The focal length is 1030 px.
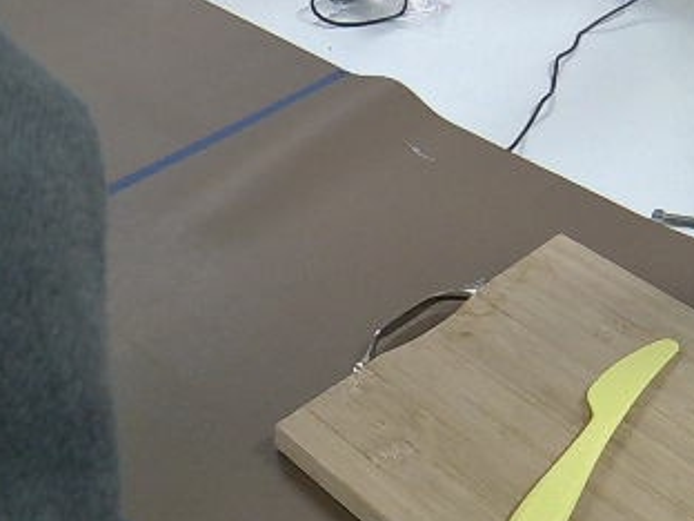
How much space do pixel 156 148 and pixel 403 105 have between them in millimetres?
186

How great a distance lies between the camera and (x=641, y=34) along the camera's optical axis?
44.51 inches

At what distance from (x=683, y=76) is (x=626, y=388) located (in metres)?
0.613

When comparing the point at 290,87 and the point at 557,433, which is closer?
the point at 557,433

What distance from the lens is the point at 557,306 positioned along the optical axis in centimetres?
59.0

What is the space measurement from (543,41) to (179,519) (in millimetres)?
777

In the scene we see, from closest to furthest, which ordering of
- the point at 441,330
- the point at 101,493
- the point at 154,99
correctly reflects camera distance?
the point at 101,493 → the point at 441,330 → the point at 154,99

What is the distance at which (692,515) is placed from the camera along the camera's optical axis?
480mm

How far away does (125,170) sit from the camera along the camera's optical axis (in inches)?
27.44

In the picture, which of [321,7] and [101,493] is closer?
[101,493]

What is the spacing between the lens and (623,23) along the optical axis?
115.1cm

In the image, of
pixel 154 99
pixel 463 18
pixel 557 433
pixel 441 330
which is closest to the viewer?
pixel 557 433

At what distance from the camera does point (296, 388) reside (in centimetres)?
54.9

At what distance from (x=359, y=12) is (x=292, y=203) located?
0.518 m

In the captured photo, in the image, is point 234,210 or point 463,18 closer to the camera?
point 234,210

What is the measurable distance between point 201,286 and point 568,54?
0.612 meters

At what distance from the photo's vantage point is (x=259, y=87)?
790 millimetres

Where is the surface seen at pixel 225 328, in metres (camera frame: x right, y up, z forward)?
(-0.069, -0.039, 0.582)

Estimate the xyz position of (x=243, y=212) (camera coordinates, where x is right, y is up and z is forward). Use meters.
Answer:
(-0.067, 0.031, 0.669)

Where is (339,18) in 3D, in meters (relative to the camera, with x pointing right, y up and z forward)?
(-0.010, 0.256, 1.125)

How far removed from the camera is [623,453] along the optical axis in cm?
50.7

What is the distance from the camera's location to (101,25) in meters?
0.858

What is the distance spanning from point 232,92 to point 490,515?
425mm
